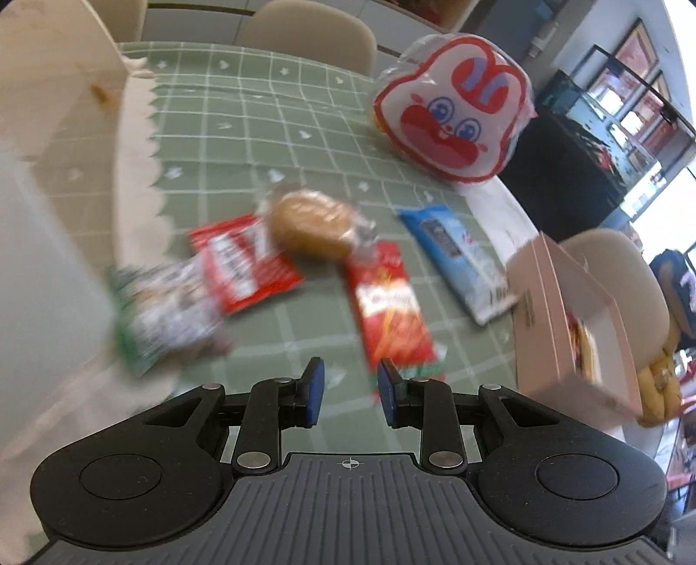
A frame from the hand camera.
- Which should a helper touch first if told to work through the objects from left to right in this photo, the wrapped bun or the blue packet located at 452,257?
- The wrapped bun
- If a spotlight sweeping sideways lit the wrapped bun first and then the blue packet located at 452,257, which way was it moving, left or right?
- Right
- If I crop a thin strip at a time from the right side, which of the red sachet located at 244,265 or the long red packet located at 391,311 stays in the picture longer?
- The red sachet
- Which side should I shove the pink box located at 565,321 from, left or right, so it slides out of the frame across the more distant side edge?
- Right
